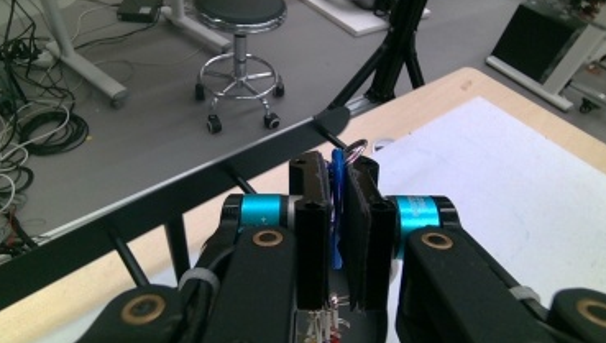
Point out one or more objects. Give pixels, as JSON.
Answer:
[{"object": "blue tag", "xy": [339, 215]}, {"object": "metal ring", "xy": [357, 145]}]

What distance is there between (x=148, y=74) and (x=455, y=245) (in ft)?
5.66

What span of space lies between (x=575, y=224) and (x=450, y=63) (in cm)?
179.9

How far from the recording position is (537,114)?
25.53 inches

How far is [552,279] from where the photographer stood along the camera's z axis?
0.40m

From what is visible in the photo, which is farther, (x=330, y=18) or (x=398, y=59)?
(x=330, y=18)

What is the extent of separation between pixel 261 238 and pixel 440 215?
0.04m

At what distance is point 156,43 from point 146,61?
17.1 centimetres

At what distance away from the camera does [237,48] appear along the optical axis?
1.32 meters

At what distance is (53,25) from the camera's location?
1.38 metres

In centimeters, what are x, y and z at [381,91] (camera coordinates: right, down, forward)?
(35.5, -36.4, 161.0)

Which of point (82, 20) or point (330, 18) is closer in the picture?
point (82, 20)

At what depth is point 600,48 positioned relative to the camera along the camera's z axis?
1695 mm

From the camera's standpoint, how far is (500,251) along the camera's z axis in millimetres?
410

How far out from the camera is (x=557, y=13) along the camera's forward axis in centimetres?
181.4

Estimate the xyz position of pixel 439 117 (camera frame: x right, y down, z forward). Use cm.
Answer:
(21.6, -8.7, 56.9)

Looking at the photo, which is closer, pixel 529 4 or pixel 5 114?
pixel 5 114

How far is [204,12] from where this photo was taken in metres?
1.13
